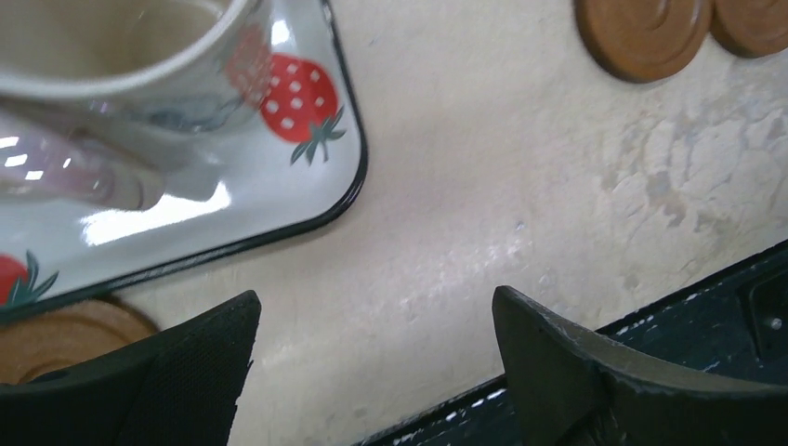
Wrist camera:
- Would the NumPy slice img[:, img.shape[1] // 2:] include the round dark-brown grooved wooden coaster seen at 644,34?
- yes
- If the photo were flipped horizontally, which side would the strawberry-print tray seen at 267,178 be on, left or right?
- right
